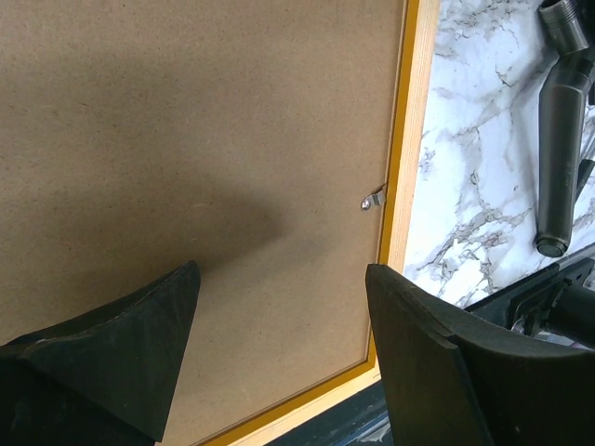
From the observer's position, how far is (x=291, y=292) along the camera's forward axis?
188 millimetres

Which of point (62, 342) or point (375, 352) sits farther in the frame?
point (375, 352)

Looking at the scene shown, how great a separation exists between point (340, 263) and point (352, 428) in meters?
0.165

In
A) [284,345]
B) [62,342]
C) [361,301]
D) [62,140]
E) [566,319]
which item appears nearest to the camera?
[62,342]

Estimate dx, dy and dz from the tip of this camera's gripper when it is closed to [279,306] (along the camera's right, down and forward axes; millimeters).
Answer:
(-4, 22, 37)

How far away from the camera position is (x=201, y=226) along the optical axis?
5.83 inches

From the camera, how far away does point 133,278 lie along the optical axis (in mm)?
140

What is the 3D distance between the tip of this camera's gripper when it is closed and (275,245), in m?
0.026

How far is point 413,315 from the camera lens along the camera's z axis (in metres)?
0.092

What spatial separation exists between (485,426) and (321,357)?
16.3cm

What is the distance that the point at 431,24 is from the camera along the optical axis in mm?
174

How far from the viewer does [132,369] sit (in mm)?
91

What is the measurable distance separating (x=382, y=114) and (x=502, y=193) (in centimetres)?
17.4

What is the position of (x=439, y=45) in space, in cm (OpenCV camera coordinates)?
(7.9, -10.4, 20.6)

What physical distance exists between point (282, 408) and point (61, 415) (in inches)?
6.40

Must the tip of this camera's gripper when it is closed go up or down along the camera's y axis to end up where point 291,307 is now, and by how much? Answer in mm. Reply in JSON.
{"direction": "down", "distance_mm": 23}

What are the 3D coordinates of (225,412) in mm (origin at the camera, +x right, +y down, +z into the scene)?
(-39, 97, 189)

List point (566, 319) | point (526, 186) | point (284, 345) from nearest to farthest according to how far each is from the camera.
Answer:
point (284, 345)
point (526, 186)
point (566, 319)

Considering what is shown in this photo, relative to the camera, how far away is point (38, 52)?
103mm

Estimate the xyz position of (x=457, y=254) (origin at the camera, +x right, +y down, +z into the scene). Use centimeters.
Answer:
(12.7, 2.1, 29.0)

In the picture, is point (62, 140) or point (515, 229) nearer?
point (62, 140)

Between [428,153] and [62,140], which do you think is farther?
[428,153]

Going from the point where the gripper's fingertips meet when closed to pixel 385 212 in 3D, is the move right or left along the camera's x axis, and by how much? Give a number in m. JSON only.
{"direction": "right", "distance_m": 0.055}

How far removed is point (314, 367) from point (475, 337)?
0.521 feet

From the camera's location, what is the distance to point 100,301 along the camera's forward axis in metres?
0.135

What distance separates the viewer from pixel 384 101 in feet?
0.595

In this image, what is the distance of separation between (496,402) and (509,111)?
27.0 cm
